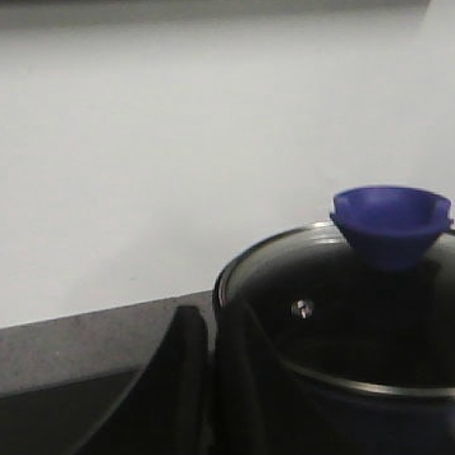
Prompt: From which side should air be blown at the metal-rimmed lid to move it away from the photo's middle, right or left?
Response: left

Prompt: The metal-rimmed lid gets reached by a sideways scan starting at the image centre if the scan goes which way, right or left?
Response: right

